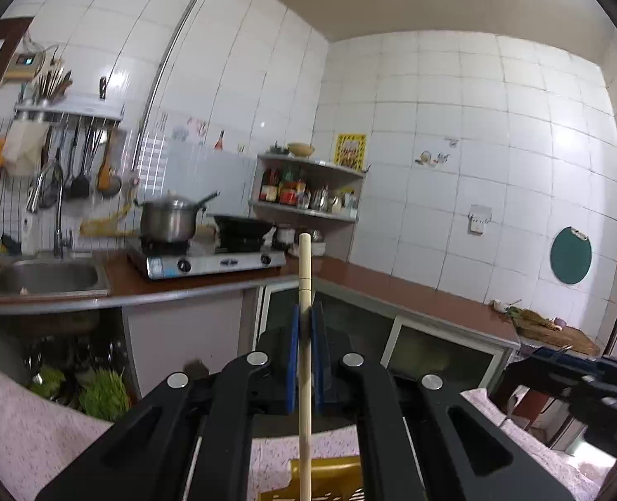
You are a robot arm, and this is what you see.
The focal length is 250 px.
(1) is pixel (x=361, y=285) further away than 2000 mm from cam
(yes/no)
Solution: No.
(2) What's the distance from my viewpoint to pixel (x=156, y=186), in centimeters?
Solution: About 111.0 cm.
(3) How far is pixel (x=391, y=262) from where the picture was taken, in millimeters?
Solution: About 1636 mm.
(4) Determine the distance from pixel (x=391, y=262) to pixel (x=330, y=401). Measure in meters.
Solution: About 1.663 m.
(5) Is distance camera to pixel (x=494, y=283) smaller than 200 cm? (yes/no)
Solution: Yes.
